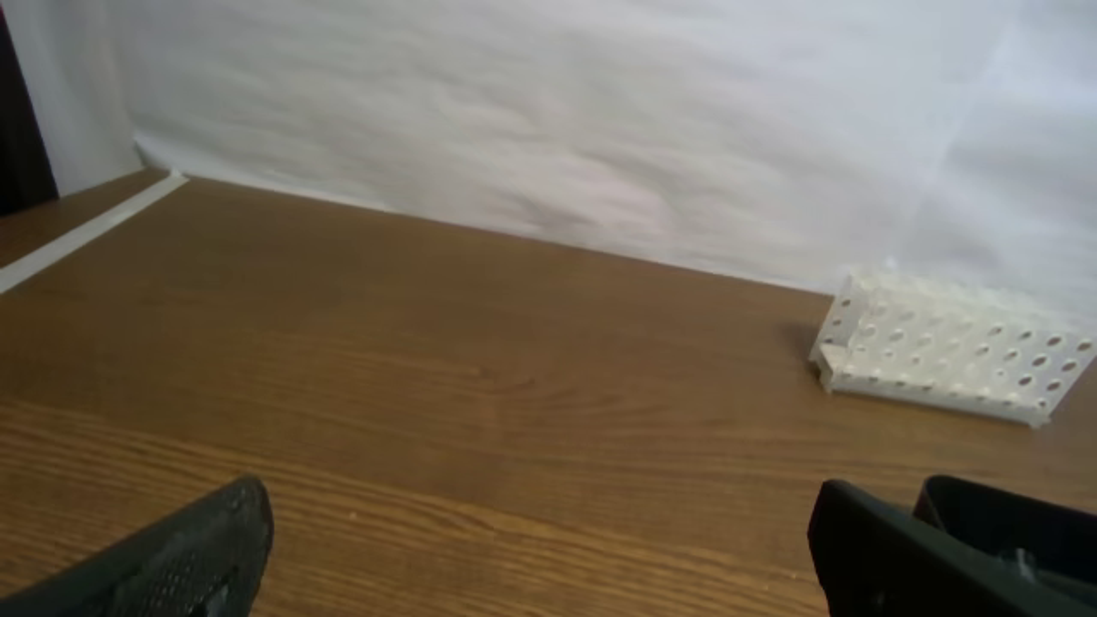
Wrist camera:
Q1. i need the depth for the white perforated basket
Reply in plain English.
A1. About 16.9 inches.

